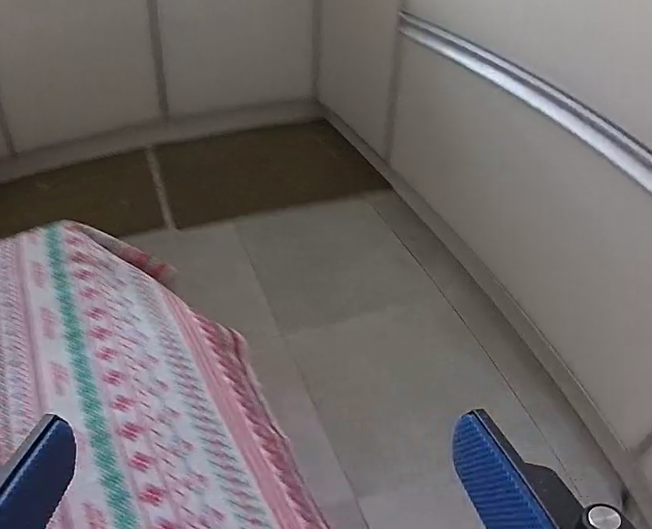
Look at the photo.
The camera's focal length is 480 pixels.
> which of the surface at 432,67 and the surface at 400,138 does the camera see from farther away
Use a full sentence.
Comparing the surface at 400,138 and the surface at 432,67, the more distant object is the surface at 400,138.
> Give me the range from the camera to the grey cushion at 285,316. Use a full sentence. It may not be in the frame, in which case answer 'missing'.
missing
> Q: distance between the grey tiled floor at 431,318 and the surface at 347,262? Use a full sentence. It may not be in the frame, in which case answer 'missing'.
The grey tiled floor at 431,318 and the surface at 347,262 sit about 18.9 cm from each other.
